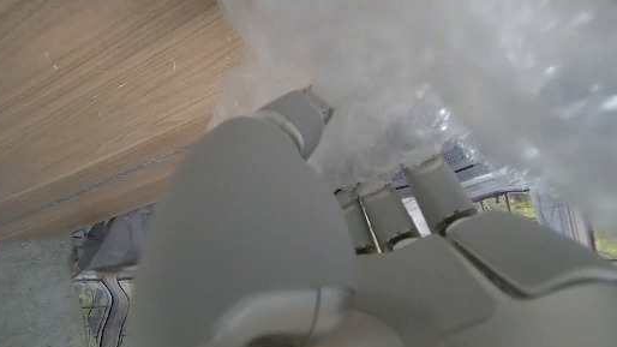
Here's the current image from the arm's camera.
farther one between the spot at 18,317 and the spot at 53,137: the spot at 18,317
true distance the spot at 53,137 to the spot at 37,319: 77.2 centimetres
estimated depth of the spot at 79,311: 88.1 centimetres
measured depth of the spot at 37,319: 80.0 centimetres
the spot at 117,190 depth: 62.7 centimetres
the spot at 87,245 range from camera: 90.8 centimetres
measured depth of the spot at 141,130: 40.4 centimetres
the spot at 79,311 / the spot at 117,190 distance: 55.0 centimetres
